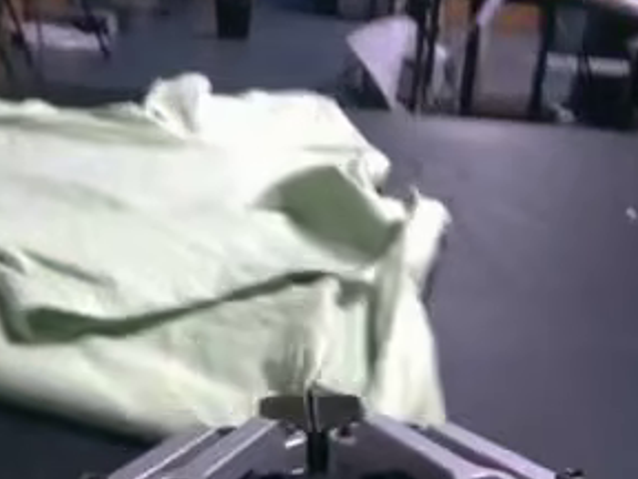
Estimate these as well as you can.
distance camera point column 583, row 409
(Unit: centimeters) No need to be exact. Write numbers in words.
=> twenty-seven centimetres
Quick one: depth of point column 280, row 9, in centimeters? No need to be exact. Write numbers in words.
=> six hundred forty-five centimetres
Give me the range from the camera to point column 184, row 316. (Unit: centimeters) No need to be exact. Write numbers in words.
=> twenty-nine centimetres
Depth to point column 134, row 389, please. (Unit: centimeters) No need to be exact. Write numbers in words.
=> twenty-five centimetres
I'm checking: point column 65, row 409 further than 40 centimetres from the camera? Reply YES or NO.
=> NO
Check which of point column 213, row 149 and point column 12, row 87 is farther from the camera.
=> point column 12, row 87
